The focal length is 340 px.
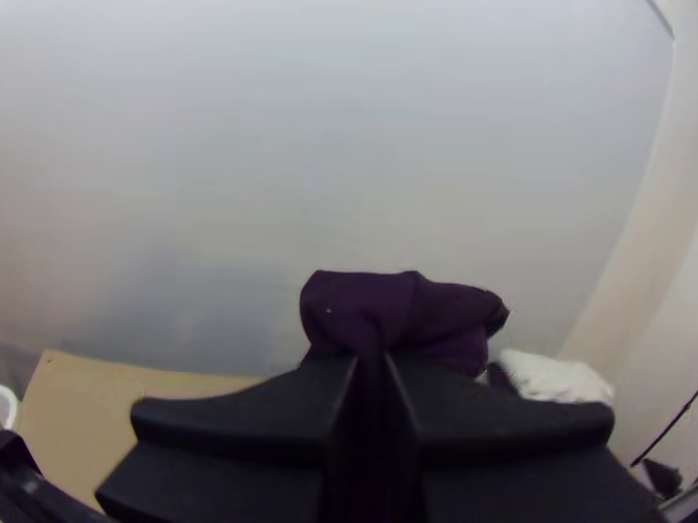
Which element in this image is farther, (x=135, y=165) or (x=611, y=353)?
(x=611, y=353)

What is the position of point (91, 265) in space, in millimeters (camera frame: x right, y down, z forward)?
(-497, 5, 504)

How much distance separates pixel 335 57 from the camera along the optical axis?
1.521ft

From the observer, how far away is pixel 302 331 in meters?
0.697

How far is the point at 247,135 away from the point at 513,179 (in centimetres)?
54.9

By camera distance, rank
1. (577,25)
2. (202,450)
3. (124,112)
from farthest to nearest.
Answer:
(577,25) → (124,112) → (202,450)

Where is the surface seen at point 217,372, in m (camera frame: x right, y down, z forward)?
(-0.298, 0.247, 0.683)

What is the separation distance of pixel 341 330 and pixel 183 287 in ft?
1.889

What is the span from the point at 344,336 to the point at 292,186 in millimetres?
490

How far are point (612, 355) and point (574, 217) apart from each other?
1140 mm

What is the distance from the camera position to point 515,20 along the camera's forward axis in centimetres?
47.5

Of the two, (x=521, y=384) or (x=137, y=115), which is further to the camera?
(x=521, y=384)

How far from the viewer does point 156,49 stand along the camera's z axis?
381mm

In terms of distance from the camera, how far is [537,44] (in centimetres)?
50.7

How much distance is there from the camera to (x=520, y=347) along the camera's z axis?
0.959 meters

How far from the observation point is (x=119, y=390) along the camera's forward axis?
428 mm

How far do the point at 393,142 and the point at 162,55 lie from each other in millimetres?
424

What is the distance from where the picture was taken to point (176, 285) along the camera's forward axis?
574mm

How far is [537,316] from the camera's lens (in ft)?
2.991

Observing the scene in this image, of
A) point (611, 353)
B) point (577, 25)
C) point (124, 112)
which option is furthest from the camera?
point (611, 353)

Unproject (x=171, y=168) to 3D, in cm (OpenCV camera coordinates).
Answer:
(-29.3, -15.3, 47.9)

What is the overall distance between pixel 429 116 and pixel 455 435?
0.599 meters

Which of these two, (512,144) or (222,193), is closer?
(222,193)
